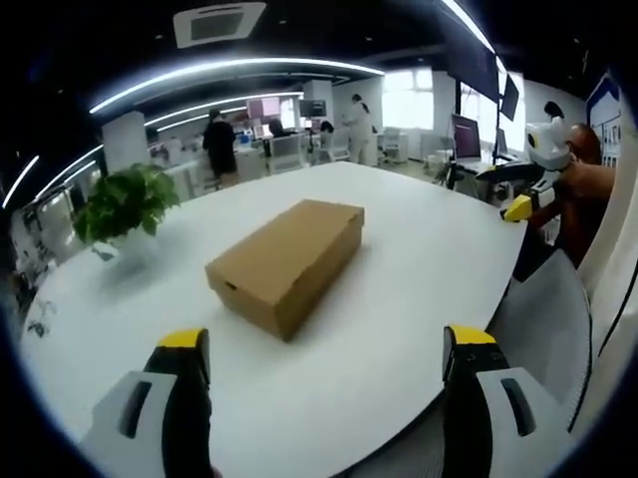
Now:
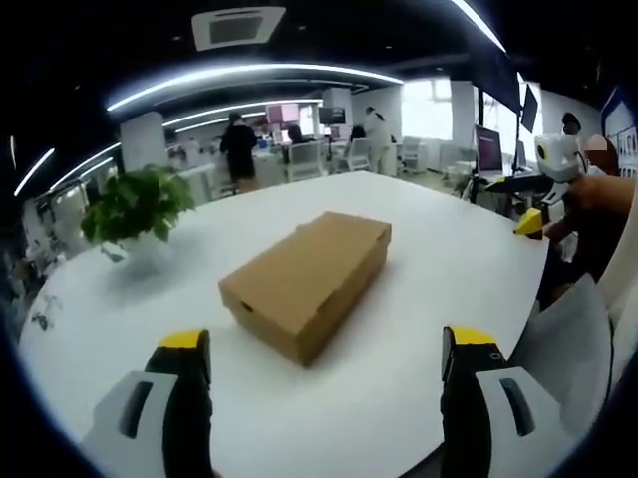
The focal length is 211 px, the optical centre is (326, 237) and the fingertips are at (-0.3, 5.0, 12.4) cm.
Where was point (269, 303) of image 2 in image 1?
[250, 280]
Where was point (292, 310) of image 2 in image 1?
[270, 286]
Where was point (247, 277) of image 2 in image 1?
[231, 260]
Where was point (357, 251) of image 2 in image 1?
[331, 232]
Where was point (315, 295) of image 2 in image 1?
[291, 272]
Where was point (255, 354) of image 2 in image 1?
[241, 332]
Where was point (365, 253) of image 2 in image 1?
[338, 233]
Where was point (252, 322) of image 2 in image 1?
[236, 301]
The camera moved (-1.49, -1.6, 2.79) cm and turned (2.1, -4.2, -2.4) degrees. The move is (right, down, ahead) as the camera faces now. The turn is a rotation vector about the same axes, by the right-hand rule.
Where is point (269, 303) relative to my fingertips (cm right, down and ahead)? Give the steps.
Same point in image 1: (250, 280)
Lens distortion: small
Without the rotation = (250, 280) rotated by (-2.1, 4.2, 2.4) degrees = (265, 284)
Shift in y = 284 - 303 = -19 px
Pixels from centre = 284 - 237 = 47 px
Depth = (focal length · move down - pixels from centre · move ahead) / shift = (211 · (-1.6) - 47 · 2.79) / (-19) = (-337.6 - 131.13) / (-19) = -468.73 / (-19) = 24.7 cm
Right of the camera ≈ -7.1 cm
Down from the camera ≈ 8.2 cm
Offset = (right, down, depth) - fingertips = (-7.1, 8.2, 24.7) - (-0.3, 5.0, 12.4) = (-6.8, 3.2, 12.3) cm
Between the fingers? no
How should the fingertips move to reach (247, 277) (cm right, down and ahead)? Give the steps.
Same point in image 1: (231, 260)
Lens distortion: small
Without the rotation = (231, 260) rotated by (-2.1, 4.2, 2.4) degrees = (248, 263)
Shift in y = 263 - 277 = -14 px
Pixels from centre = 263 - 237 = 26 px
Depth = (focal length · move down - pixels from centre · move ahead) / shift = (211 · (-1.6) - 26 · 2.79) / (-14) = (-337.6 - 72.54) / (-14) = -410.14 / (-14) = 29.3 cm
Right of the camera ≈ -11.7 cm
Down from the camera ≈ 6.0 cm
Offset = (right, down, depth) - fingertips = (-11.7, 6.0, 29.3) - (-0.3, 5.0, 12.4) = (-11.4, 1.0, 16.9) cm
Between the fingers? no
